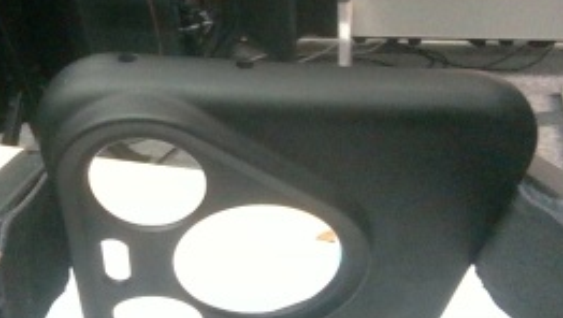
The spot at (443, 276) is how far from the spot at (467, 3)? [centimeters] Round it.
Roughly 166 cm.

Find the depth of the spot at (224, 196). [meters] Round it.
Estimated at 0.07 m.

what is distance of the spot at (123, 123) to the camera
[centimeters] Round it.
Depth: 7 cm.

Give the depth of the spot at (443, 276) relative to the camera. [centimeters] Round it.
That's 9 cm.

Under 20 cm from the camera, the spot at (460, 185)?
yes

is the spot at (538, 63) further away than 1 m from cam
yes

